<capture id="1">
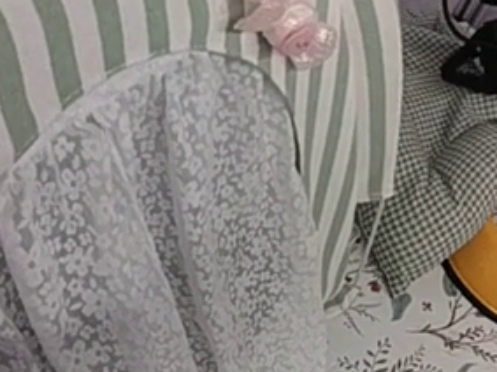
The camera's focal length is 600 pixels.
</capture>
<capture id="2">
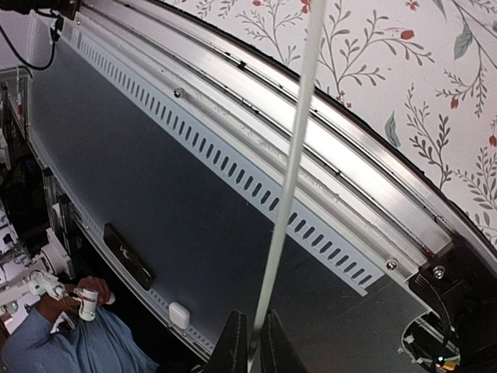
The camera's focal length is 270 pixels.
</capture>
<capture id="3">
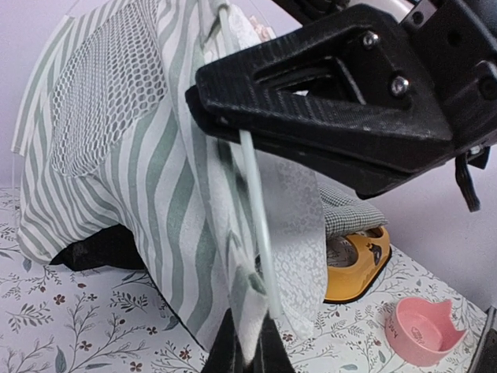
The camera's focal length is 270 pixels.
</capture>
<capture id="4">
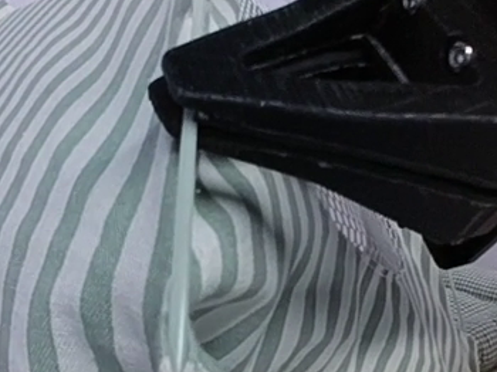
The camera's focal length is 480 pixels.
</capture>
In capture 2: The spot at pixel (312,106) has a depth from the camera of 20.8 centimetres.
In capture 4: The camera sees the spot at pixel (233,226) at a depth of 9.8 centimetres.
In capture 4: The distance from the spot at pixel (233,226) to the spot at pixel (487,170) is 5.3 centimetres.
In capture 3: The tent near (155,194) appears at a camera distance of 13.0 centimetres.
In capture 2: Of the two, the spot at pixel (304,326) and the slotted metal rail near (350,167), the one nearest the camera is the slotted metal rail near (350,167).
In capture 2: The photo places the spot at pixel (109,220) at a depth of 46.8 centimetres.
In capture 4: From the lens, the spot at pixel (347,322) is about 20.6 centimetres away.
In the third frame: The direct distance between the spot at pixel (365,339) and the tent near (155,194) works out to 36.6 centimetres.
